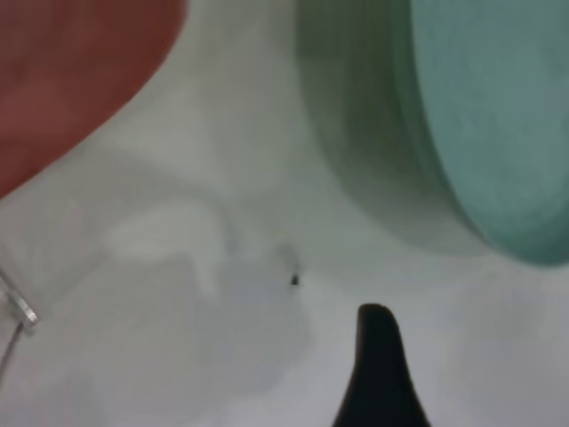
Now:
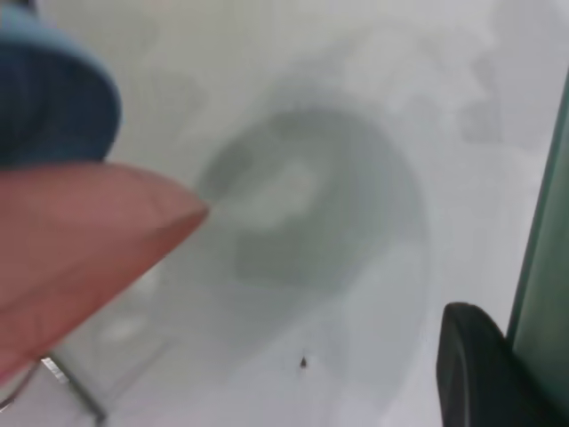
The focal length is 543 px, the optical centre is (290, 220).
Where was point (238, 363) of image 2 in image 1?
[218, 265]
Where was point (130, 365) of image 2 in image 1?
[82, 253]
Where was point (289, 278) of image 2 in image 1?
[288, 172]
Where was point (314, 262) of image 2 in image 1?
[320, 157]
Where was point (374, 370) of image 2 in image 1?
[376, 290]
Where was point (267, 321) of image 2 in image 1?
[257, 220]
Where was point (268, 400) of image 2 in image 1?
[249, 312]
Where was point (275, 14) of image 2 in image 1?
out of view
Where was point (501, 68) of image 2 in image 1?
out of view
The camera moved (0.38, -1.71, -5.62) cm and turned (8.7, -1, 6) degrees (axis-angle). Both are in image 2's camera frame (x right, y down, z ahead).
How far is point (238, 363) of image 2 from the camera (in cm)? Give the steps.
Match in image 1: (218, 265)
Lens distortion: small
Corrected for the turn = (218, 265) rotated by (-8.7, 1, -6) degrees = (236, 356)
Shift in y = 356 − 363 = -7 px, too small to triangulate
Depth by eye ≈ 28.5 cm
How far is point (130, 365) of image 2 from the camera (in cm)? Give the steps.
Match in image 1: (82, 253)
Lens distortion: small
Corrected for the turn = (82, 253) rotated by (-8.7, 1, -6) degrees = (97, 358)
Shift in x = 97 − 130 = -33 px
Pixels from centre = 97 − 290 = -193 px
Depth = (focal length × move right − pixels from centre × move ahead) ÷ shift = (543 × 0.38 − (-193) × (-5.62)) ÷ (-33) = (206.34 − 1084.66) ÷ (-33) = -878.32 ÷ (-33) = 26.6 cm
